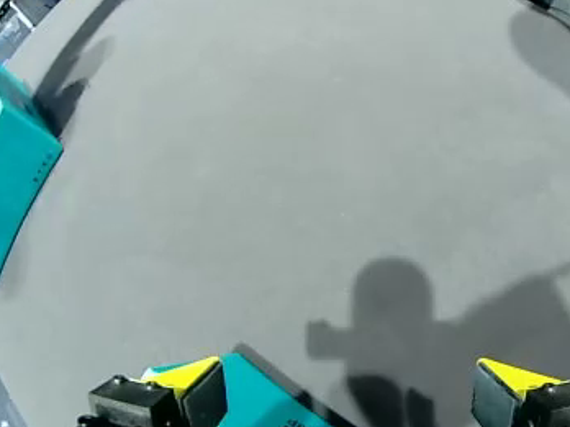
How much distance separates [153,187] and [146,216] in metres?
0.035

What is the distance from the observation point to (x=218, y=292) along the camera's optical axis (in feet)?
1.087

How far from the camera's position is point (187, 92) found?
42.2cm

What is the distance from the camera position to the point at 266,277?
1.063 feet

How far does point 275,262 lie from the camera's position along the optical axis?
1.069ft

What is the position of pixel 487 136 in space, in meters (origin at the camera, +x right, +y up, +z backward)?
(0.206, 0.086, -0.312)

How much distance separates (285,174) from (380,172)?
0.095 meters

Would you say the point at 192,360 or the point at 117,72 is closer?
the point at 192,360

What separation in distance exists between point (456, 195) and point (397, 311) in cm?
12.6

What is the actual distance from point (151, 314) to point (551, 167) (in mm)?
455

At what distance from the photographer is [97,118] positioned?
18.10 inches

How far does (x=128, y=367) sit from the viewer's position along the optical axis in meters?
0.333

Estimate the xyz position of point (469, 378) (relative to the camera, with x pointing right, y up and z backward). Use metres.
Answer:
(0.158, -0.147, -0.250)

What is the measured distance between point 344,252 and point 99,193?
0.325 metres

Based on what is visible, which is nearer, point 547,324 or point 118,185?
point 547,324

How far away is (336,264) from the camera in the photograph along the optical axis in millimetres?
311

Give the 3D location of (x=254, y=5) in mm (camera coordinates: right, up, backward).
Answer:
(-62, 309, -453)

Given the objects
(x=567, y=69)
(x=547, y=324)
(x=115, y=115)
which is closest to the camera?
(x=547, y=324)

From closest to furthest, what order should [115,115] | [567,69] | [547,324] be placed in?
[547,324] < [567,69] < [115,115]

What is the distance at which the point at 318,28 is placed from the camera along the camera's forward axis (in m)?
0.408

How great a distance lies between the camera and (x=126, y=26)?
1.730 feet

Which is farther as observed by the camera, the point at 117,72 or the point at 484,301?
the point at 117,72

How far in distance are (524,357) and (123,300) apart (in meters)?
0.420
